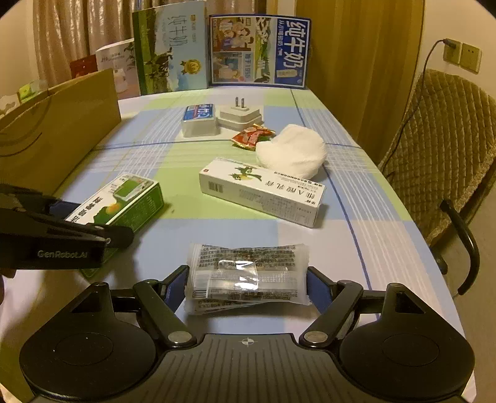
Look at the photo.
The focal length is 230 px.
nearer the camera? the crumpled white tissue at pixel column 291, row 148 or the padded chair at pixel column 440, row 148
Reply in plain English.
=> Of the padded chair at pixel column 440, row 148 and the crumpled white tissue at pixel column 291, row 148, the one nearer the lens is the crumpled white tissue.
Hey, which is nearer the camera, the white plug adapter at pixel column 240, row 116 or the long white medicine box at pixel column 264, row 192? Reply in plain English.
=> When the white plug adapter at pixel column 240, row 116 and the long white medicine box at pixel column 264, row 192 are compared by distance to the camera, the closer is the long white medicine box.
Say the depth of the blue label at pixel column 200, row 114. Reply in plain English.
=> Relative to the camera, the blue label at pixel column 200, row 114 sits at a depth of 35.3 centimeters.
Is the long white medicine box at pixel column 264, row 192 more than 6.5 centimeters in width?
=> no
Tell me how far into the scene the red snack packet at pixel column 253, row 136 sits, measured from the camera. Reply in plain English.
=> The scene depth at the red snack packet at pixel column 253, row 136 is 33.1 centimeters.
